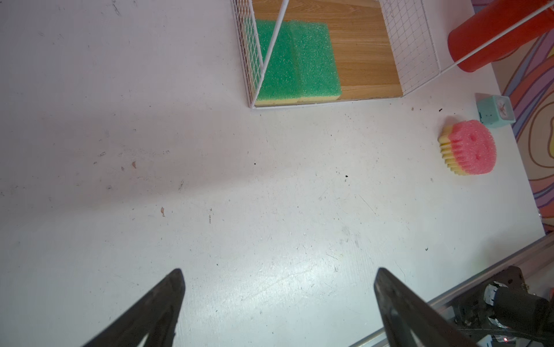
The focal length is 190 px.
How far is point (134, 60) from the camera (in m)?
0.254
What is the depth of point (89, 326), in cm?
20.3
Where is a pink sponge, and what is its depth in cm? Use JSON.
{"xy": [468, 147], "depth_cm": 35.8}
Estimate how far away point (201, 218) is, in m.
0.248
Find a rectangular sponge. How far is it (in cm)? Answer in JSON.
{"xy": [301, 78], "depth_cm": 28.3}
